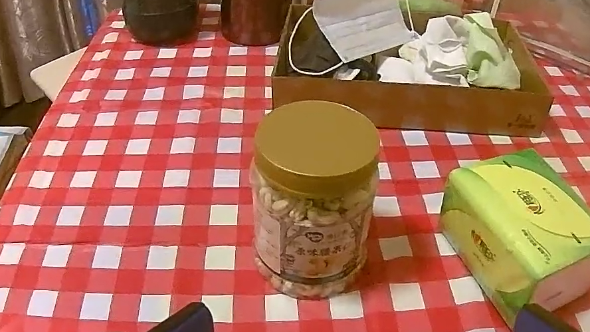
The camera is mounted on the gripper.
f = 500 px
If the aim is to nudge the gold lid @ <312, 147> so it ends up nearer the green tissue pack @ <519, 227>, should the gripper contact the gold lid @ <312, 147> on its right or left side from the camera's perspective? left
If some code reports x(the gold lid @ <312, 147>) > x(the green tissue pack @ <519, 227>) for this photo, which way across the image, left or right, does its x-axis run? left
